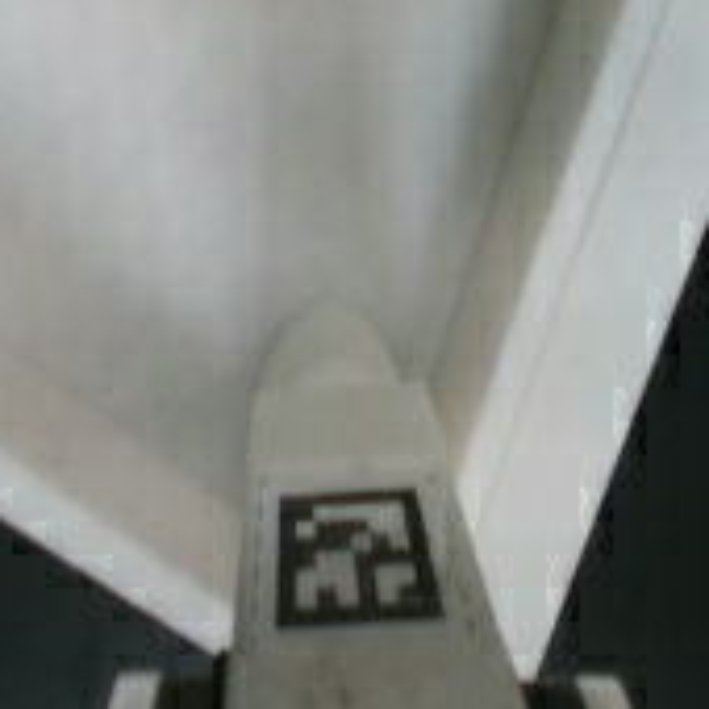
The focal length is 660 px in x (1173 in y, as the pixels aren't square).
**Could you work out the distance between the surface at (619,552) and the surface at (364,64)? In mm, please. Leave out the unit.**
93

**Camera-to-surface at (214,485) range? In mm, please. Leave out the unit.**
148

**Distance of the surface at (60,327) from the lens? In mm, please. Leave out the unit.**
137

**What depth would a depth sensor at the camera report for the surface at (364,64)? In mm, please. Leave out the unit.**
137

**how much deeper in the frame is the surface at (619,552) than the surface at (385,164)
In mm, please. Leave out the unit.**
26

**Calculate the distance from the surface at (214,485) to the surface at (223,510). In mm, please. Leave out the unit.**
4

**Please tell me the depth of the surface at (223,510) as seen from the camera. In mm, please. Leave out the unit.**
147

